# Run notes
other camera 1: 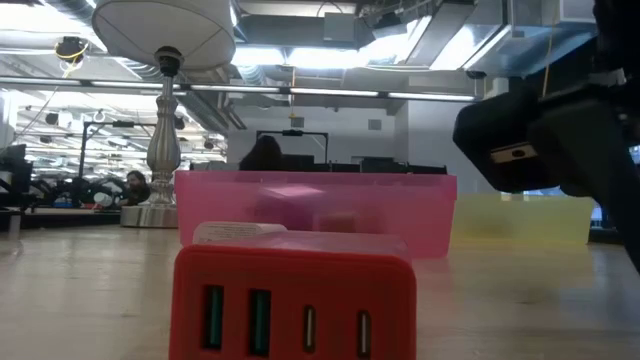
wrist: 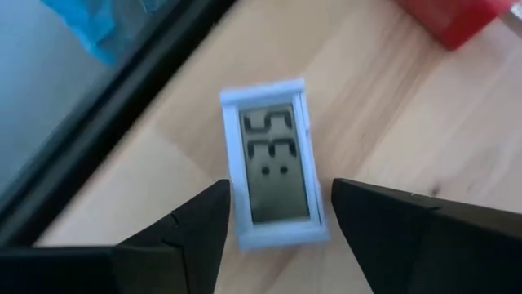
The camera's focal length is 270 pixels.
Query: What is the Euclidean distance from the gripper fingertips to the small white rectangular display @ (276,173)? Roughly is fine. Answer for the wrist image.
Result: 0.01 m
